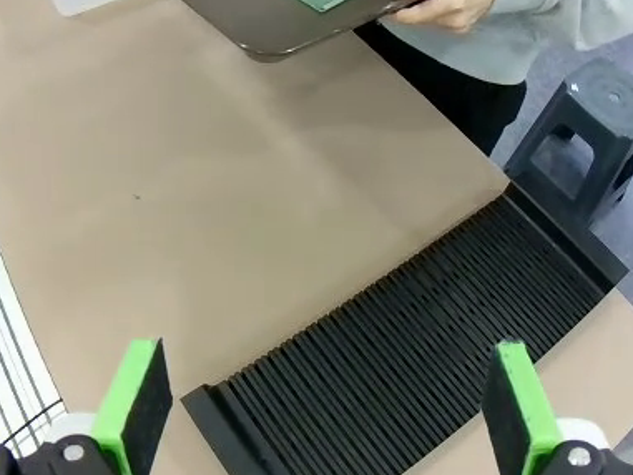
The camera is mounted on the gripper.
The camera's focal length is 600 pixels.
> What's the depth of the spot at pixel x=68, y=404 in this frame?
58.5 cm
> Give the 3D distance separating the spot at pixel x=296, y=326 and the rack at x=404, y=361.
12.3 cm
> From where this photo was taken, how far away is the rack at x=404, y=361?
60.3 cm
